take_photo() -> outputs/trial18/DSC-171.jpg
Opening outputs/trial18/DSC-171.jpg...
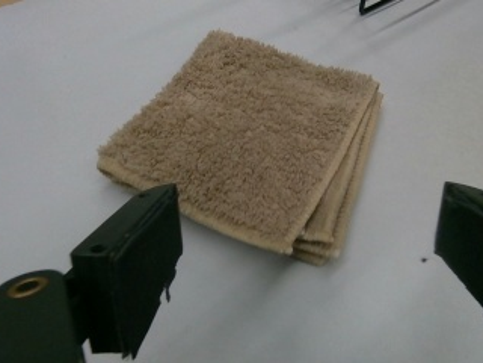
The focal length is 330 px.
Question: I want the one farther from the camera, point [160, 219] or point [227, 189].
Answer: Point [227, 189]

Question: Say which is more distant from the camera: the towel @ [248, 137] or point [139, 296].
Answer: The towel @ [248, 137]

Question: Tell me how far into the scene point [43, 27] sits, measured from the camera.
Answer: 286 mm

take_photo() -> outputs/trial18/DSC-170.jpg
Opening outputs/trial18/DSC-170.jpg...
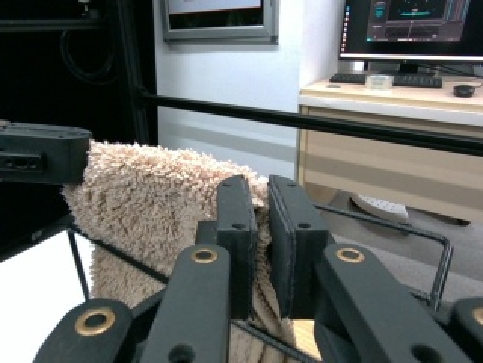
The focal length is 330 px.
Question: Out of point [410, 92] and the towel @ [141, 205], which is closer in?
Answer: The towel @ [141, 205]

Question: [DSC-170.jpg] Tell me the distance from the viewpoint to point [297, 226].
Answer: 78 mm

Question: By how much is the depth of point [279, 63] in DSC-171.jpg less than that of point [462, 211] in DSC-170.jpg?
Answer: 999 mm

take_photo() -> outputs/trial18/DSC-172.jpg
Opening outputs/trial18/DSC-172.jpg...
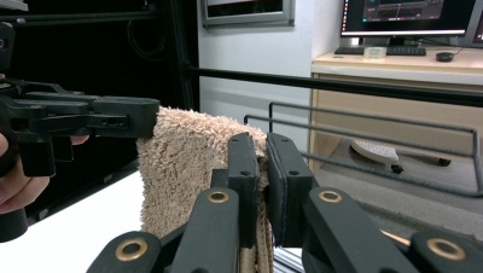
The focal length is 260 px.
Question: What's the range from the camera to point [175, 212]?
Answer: 167 mm

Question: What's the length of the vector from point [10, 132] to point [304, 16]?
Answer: 1394 mm

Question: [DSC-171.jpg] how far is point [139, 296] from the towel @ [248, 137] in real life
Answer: 123 mm

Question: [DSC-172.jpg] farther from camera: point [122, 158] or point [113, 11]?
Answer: Point [122, 158]

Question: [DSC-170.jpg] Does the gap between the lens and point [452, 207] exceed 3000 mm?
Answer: No

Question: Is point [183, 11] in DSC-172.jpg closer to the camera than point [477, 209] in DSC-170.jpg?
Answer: No

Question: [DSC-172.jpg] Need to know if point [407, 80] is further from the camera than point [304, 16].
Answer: No

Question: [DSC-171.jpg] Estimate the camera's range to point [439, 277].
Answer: 150 mm

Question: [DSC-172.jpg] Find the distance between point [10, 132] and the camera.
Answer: 150 mm

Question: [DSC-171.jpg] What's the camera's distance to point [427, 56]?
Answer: 239 mm

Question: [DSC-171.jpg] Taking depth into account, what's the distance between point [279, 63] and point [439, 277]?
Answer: 159 mm

